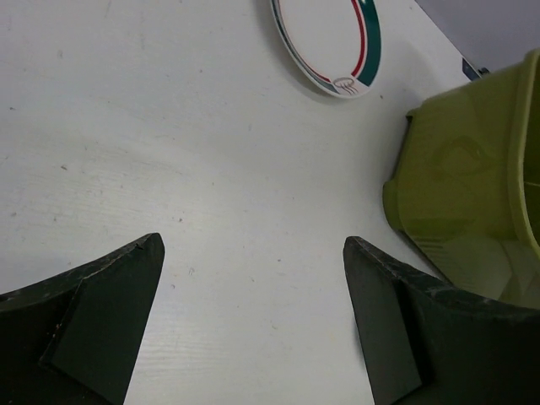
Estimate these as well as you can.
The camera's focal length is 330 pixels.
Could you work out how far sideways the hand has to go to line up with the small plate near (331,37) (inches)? right by 3.4
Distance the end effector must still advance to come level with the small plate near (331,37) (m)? 0.339
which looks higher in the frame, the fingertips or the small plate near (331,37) the small plate near (331,37)
